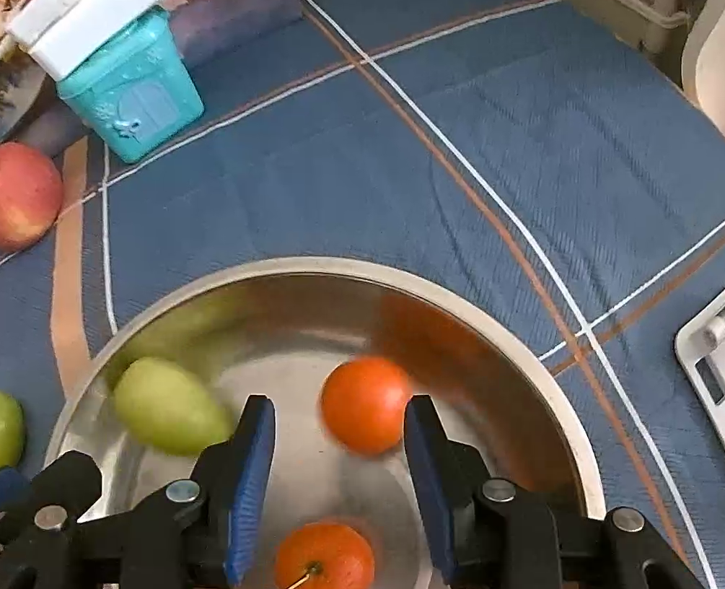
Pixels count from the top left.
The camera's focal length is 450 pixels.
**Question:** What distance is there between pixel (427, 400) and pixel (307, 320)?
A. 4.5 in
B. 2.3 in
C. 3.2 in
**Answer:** C. 3.2 in

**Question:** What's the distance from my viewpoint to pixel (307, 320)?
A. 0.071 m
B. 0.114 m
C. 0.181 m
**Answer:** C. 0.181 m

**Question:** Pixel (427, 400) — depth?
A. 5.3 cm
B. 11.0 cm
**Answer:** B. 11.0 cm

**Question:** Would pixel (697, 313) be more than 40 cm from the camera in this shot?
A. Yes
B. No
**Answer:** B. No

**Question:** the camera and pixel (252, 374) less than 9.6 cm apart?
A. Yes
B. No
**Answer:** B. No

